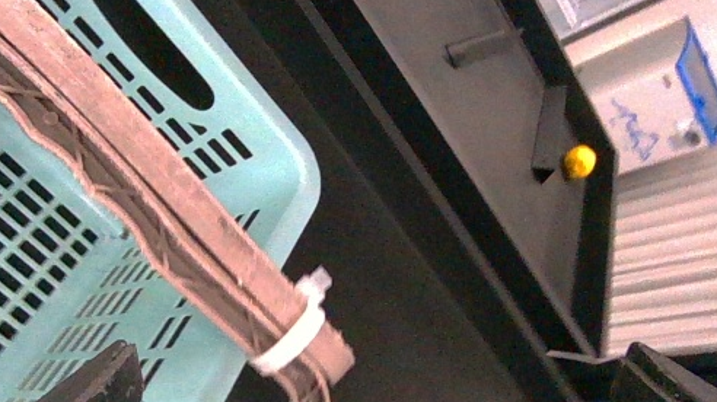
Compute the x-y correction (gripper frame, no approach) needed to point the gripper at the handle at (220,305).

Move 3.8 centimetres left and 3.5 centimetres down.

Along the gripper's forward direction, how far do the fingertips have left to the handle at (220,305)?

Looks like 6.3 centimetres.

